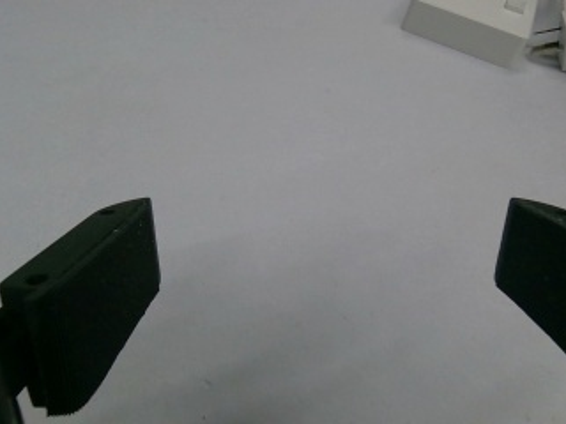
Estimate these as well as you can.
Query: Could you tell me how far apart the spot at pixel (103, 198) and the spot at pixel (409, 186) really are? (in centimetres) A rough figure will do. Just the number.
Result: 14
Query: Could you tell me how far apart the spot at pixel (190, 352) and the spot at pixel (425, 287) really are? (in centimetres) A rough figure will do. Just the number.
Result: 9
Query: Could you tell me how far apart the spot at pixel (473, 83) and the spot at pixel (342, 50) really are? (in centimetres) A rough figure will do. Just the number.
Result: 9
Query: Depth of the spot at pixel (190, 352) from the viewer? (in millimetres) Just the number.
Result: 129
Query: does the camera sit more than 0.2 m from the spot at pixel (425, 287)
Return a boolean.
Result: False
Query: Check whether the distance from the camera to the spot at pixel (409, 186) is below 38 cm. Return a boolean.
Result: True
